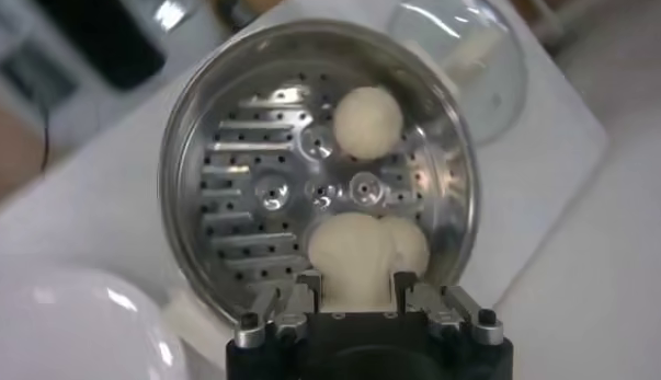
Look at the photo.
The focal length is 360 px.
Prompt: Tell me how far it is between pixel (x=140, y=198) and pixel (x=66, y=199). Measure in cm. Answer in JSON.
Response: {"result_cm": 8.4}

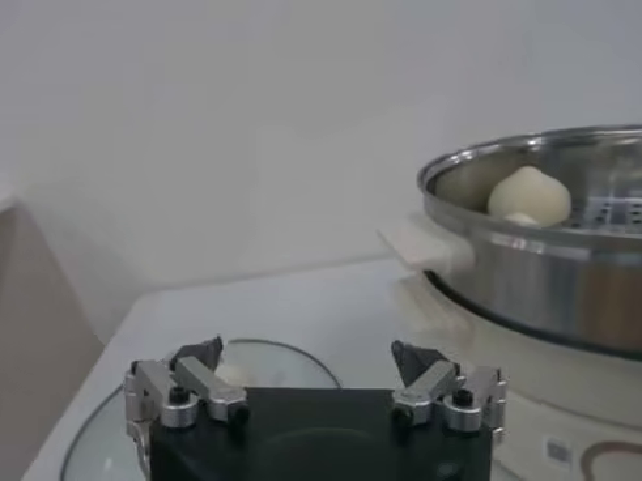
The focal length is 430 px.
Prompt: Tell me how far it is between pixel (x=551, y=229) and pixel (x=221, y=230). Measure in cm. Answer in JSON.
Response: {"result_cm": 53.2}

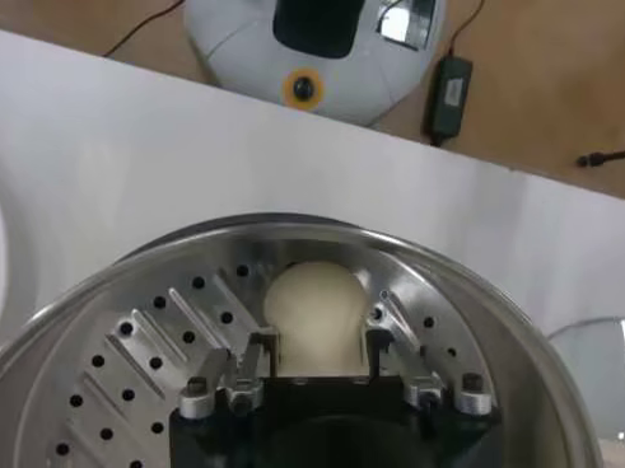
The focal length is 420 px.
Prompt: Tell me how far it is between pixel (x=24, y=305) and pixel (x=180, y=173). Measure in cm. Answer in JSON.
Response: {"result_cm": 17.0}

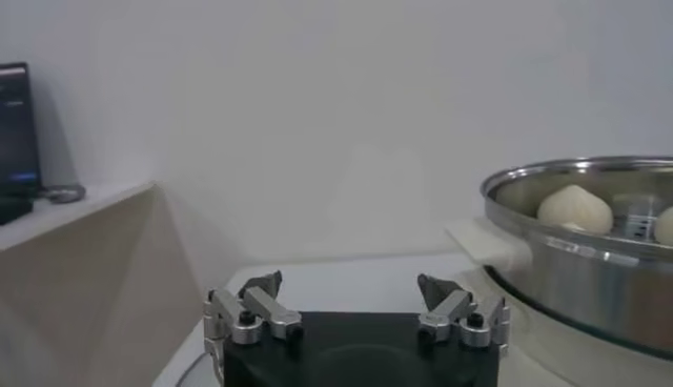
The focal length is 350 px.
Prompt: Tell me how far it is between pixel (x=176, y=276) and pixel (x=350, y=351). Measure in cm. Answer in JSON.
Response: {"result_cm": 73.2}

